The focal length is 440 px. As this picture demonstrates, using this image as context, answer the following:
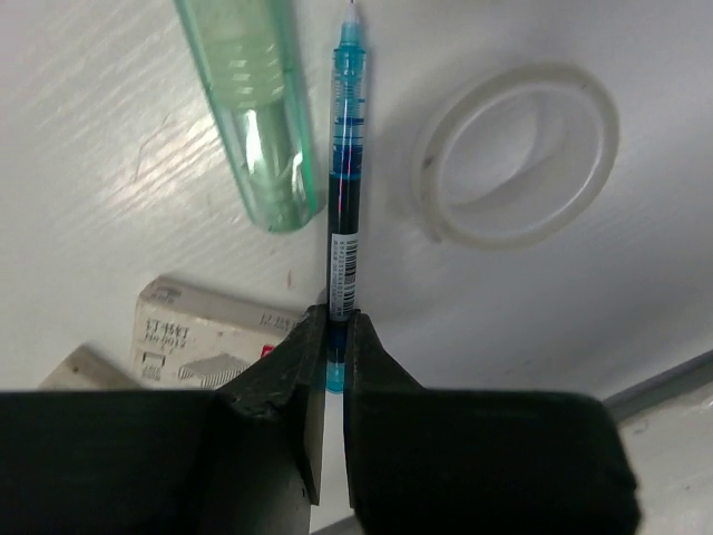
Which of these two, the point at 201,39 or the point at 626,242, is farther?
the point at 626,242

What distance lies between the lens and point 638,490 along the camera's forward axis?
184 millimetres

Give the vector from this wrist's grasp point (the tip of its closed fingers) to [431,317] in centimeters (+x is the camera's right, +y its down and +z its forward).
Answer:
(3.2, -0.1, 0.4)

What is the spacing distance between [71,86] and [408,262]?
112 millimetres

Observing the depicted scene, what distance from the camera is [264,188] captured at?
126 mm

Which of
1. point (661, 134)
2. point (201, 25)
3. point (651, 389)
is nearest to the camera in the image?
point (201, 25)

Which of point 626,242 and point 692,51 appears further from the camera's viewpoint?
point 626,242

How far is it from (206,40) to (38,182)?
7.2 cm

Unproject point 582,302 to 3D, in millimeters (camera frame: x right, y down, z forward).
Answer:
(79, 11, 152)

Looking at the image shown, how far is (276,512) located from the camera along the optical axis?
6.4cm

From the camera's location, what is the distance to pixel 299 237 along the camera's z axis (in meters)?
0.141

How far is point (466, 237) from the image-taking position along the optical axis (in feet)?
0.447

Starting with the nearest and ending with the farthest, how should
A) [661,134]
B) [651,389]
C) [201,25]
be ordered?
1. [201,25]
2. [661,134]
3. [651,389]

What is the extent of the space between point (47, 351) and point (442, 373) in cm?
14.5

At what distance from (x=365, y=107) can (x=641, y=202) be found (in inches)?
3.63

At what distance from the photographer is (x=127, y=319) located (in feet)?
0.501

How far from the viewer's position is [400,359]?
6.34 inches

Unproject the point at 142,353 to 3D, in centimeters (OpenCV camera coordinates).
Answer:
(-7.3, 2.8, 14.8)

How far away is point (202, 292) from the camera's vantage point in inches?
5.77

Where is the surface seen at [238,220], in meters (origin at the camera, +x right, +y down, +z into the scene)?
(-0.037, -0.016, 0.139)

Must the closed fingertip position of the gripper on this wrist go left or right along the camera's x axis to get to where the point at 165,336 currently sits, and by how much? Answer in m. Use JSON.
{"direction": "left", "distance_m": 0.057}

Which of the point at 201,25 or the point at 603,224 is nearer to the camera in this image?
the point at 201,25

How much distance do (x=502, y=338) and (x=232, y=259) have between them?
0.099 meters

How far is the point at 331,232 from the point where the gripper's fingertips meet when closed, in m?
0.035

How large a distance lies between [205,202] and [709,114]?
0.153m

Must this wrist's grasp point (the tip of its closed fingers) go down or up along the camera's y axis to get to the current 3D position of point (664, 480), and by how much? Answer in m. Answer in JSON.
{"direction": "down", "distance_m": 0.071}

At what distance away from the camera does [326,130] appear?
0.128 meters
